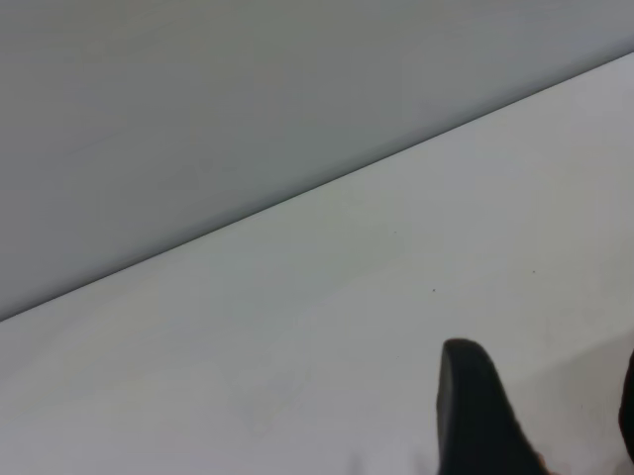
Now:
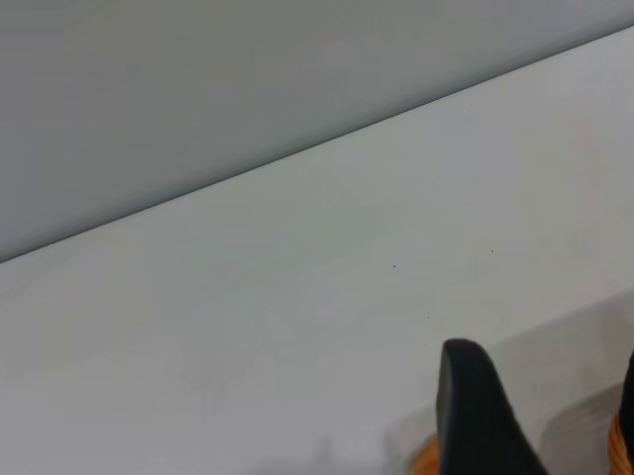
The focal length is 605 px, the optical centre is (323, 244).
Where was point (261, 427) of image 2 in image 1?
[307, 456]
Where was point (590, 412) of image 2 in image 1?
out of view
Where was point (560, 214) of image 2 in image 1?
[601, 232]
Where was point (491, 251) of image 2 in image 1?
[532, 272]
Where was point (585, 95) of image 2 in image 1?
[621, 111]
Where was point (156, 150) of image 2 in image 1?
[196, 186]
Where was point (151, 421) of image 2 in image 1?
[199, 451]
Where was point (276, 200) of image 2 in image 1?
[314, 229]
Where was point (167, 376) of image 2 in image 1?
[214, 406]
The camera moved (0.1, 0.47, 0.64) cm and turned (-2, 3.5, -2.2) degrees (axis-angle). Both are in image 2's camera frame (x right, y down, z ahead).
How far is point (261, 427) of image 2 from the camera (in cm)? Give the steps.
Same point in image 1: (307, 456)
Lens distortion: small
Without the rotation = (307, 456) rotated by (2, -3.5, 2.2) degrees = (263, 432)
Parallax in y = 432 - 427 = 5 px, too small to triangulate
Estimated depth ≈ 40.5 cm
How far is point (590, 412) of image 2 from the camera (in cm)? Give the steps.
Same point in image 1: out of view, so can't triangulate
Estimated depth ≈ 39.7 cm
